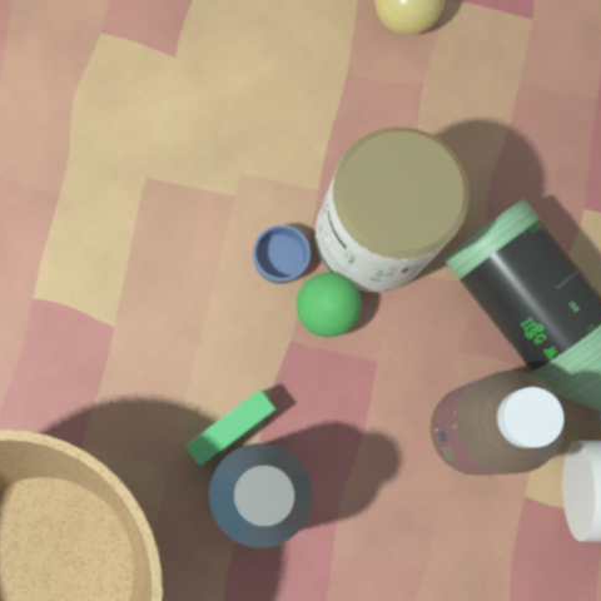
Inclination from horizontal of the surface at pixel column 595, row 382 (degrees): 42°
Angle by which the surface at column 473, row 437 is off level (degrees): 60°
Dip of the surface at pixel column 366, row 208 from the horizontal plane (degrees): 0°
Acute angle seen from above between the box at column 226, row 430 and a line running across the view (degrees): 38°
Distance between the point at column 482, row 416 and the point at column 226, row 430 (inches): 6.0 in
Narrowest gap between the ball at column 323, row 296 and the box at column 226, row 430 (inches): 1.9 in
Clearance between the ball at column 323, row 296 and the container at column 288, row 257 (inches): 0.2 in
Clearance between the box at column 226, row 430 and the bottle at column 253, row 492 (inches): 0.2 in
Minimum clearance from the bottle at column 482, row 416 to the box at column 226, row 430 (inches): 3.8 in
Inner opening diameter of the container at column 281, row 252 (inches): 1.2 in
